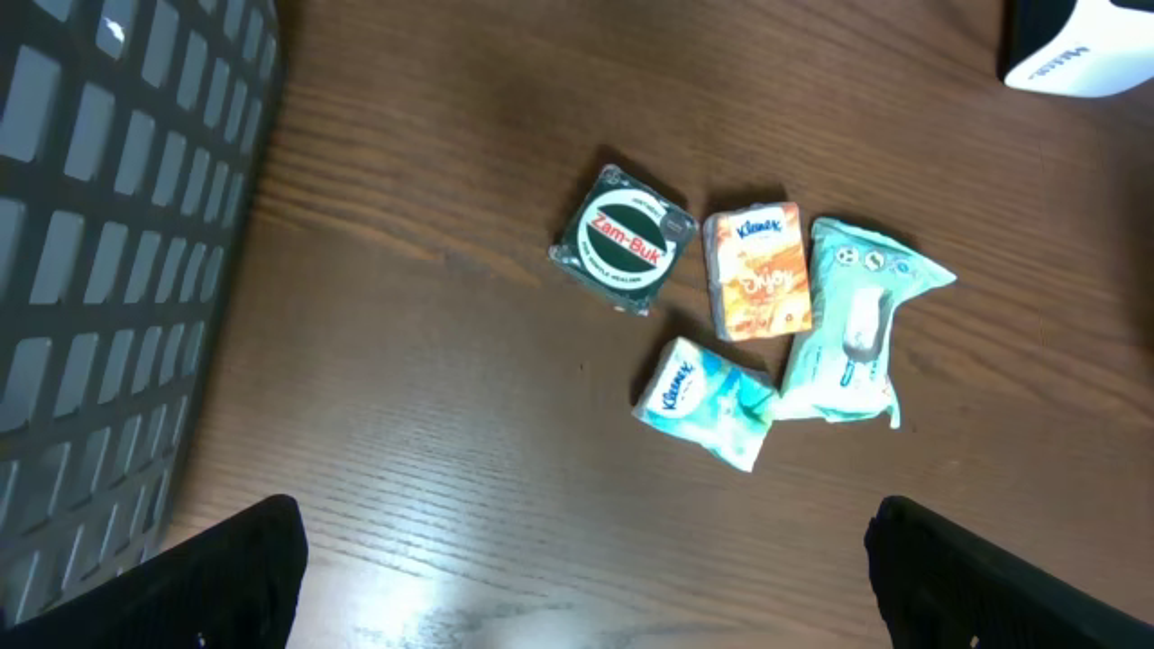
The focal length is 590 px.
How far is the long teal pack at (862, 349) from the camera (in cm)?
34.7
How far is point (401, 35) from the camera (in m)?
0.334
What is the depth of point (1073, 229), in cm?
39.3
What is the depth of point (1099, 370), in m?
0.396
